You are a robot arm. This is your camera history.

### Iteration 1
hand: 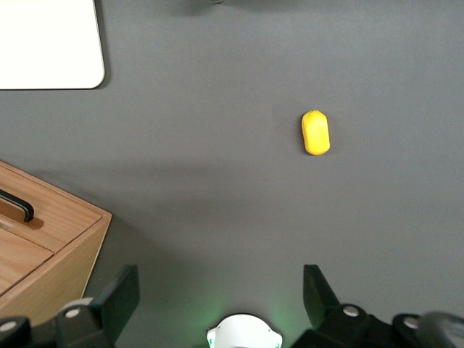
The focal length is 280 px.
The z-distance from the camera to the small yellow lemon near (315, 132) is 49 centimeters.
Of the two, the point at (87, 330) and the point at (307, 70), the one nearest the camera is the point at (87, 330).

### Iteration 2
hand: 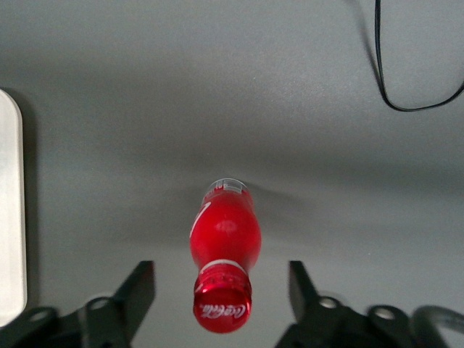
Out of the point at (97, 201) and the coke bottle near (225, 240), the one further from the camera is the point at (97, 201).
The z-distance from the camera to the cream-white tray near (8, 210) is 30 centimeters.

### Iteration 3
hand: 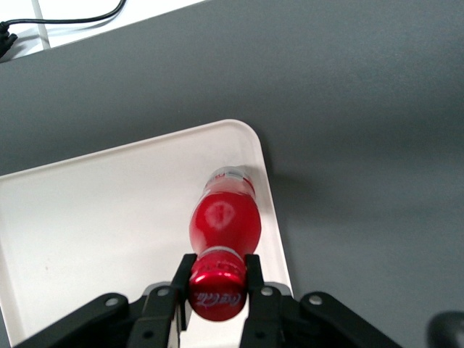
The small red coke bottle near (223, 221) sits 17 centimeters from the camera.
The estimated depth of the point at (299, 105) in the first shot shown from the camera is 52 centimeters.
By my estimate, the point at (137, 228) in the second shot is 31 centimeters from the camera.
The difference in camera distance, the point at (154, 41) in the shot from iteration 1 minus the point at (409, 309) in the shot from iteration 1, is -13 centimeters.
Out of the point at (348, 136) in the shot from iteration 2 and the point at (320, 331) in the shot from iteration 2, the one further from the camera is the point at (348, 136) in the shot from iteration 2.
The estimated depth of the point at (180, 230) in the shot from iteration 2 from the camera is 31 centimeters.
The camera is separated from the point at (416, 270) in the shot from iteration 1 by 60 centimeters.
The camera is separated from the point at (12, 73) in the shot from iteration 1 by 54 centimeters.
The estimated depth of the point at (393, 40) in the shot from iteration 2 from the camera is 28 centimeters.
